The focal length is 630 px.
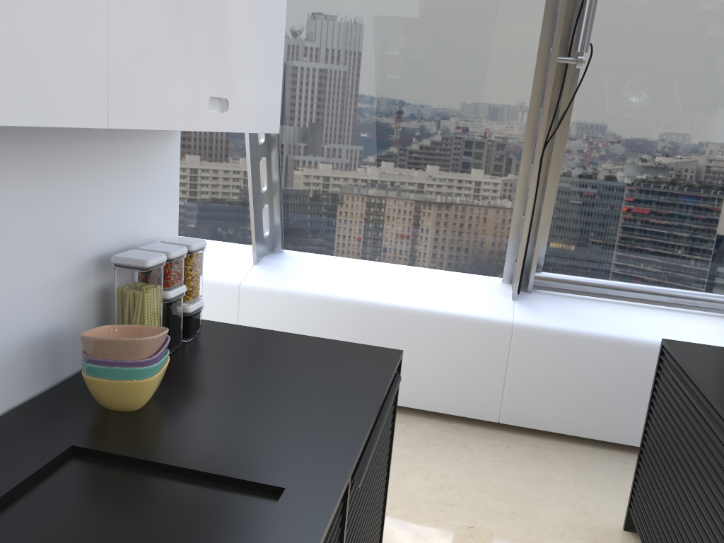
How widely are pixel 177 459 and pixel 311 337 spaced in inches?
33.8

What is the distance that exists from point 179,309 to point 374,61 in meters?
2.02

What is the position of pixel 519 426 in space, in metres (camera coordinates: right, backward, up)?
(0.89, -3.54, -0.88)

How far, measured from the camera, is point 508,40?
3160 millimetres

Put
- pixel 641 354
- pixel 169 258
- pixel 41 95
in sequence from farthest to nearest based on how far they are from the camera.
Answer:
1. pixel 641 354
2. pixel 169 258
3. pixel 41 95

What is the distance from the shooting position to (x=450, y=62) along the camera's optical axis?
10.7 ft

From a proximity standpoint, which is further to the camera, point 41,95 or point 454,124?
point 454,124

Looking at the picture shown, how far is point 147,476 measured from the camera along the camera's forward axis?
127 cm

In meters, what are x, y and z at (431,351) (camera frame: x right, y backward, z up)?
(0.38, -3.43, -0.44)

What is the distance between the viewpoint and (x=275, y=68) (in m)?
1.91

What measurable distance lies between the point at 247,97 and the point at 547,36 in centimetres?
196

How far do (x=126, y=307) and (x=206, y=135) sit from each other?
2.29 meters

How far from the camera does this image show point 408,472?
2.96 metres

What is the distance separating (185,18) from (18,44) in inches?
20.2

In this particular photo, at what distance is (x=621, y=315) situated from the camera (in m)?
3.38

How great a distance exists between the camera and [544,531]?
260cm

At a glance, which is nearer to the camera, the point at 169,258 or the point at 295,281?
the point at 169,258

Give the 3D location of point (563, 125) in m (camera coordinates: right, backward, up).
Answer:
(1.05, -3.27, 0.76)

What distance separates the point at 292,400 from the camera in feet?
5.36

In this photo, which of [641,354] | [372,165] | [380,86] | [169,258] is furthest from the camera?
[372,165]

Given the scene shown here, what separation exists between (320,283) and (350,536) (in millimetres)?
2187

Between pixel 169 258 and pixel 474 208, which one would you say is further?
pixel 474 208

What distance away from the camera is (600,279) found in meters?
3.54
